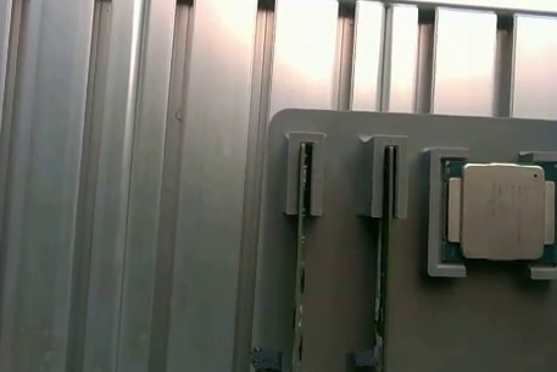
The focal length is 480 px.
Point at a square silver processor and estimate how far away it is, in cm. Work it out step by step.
Pixel: (503, 195)
Edges: (503, 164), (503, 260)
Span in the image = 260 − 164 = 96 px
True span ≈ 4.3 cm
Depth = focal length × true span / span in the image = 480 × 4.3 / 96 = 21.5 cm
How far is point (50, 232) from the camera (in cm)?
22.7
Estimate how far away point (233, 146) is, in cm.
23.1
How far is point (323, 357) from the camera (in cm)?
22.1
